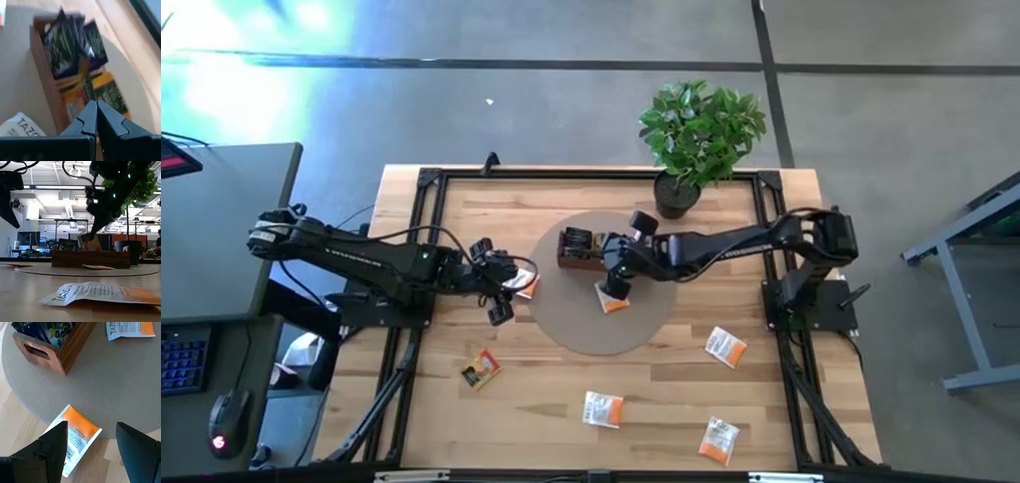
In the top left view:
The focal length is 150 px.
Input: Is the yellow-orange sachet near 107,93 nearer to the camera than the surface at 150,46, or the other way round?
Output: The yellow-orange sachet near 107,93.
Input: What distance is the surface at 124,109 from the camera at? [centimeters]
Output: ~17.1 cm.
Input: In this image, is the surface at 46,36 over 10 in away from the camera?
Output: No.
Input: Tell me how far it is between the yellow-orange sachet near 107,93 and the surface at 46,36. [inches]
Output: ~4.2 in.
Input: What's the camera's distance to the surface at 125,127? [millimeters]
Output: ~64 mm.
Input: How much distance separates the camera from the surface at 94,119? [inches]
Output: ~2.9 in.
